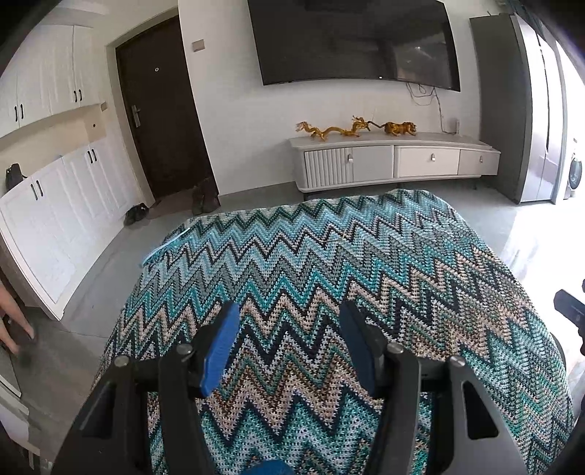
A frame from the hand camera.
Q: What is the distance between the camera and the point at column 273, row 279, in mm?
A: 297
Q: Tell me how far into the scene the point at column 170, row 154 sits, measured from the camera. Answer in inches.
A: 77.4
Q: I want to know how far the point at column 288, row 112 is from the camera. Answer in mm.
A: 1302
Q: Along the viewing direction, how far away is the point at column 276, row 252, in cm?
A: 34.4
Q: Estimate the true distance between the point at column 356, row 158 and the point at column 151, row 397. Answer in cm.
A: 140.7
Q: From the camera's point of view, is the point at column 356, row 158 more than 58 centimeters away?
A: Yes
